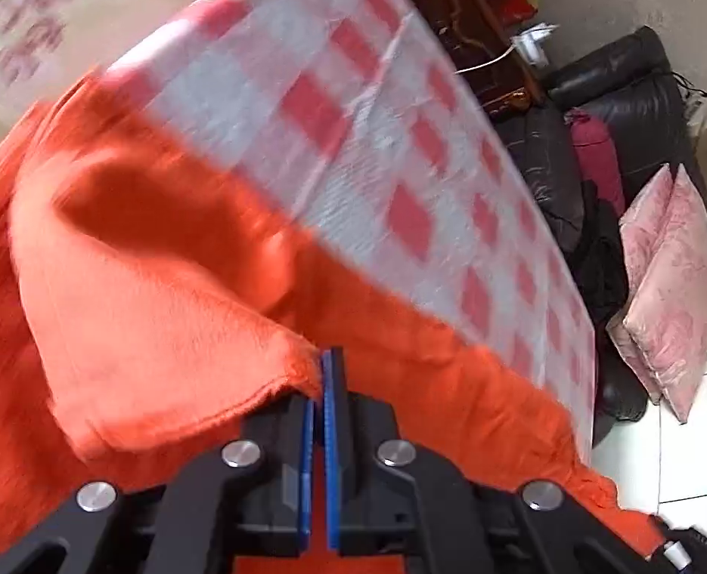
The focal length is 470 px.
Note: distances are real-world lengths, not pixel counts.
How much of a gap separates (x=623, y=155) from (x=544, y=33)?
411 mm

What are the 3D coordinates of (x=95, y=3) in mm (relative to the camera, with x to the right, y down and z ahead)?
(-215, -237, 296)

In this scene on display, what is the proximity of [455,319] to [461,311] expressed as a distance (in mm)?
14

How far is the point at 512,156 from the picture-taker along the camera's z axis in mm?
989

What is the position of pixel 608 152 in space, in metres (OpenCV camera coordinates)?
(0.671, -0.333, 1.054)

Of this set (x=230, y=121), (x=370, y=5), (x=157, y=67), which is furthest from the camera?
(x=370, y=5)

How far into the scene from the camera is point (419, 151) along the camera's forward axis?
38.0cm

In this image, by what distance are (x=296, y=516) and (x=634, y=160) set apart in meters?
1.401

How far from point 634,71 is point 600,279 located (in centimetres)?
67.7

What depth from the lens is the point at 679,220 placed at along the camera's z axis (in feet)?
3.329

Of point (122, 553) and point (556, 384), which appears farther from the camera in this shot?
point (556, 384)

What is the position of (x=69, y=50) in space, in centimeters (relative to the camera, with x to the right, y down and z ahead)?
(-21.8, -17.9, 27.7)

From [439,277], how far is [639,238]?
3.269 ft

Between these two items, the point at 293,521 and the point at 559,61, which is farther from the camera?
the point at 559,61

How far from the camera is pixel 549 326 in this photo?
1.834 feet

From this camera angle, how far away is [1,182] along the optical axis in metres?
0.132

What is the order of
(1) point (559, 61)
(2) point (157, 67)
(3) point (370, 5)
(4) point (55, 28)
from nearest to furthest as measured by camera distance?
1. (2) point (157, 67)
2. (4) point (55, 28)
3. (3) point (370, 5)
4. (1) point (559, 61)

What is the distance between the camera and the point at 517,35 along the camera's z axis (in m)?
1.090

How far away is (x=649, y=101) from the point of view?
3.525 feet

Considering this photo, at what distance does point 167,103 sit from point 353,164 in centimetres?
13.8

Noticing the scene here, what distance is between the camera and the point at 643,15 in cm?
110.8

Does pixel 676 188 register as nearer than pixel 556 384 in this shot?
No

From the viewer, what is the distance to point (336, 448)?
0.085m
